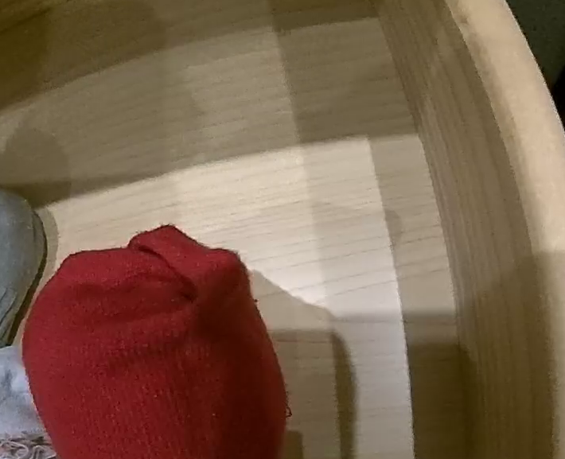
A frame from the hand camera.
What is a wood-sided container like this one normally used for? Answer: Holding or storing things.
Which is nearer to us in this shot, the surface at (x=169, y=71) or the surface at (x=432, y=181)? Answer: The surface at (x=432, y=181), it seems.
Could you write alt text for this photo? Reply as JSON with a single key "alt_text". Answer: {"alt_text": "A red knitted fabric item inside a pale wooden container, with grey items at the left edge"}
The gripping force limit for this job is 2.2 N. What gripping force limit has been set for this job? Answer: The gripping force limit is 2.2 N.
Is the surface at (x=275, y=192) farther from the camera than the wooden drawer at (x=513, y=298), or is it the other way around? Answer: The farther one is the surface at (x=275, y=192).
Roughly how much farther back than the surface at (x=445, y=156) is the surface at (x=80, y=173)? Answer: Just about 4 cm.
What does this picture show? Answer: It shows a red knitted fabric item in a light wood-grained container, with some grey things partly visible at the left.
